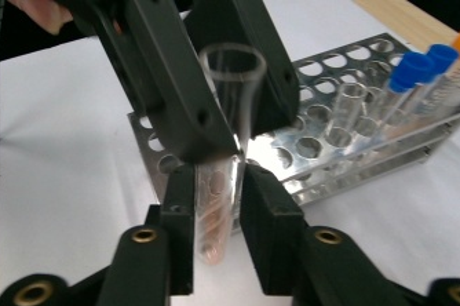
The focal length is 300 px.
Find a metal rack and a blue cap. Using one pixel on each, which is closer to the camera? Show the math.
Metal rack: pixel (338, 171), depth ≈ 22.9 cm
Blue cap: pixel (415, 66), depth ≈ 16.5 cm
Compare the depths: 16.5 < 22.9
Answer: blue cap
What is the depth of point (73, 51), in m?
0.417
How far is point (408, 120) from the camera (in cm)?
21.2
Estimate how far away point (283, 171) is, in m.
0.199
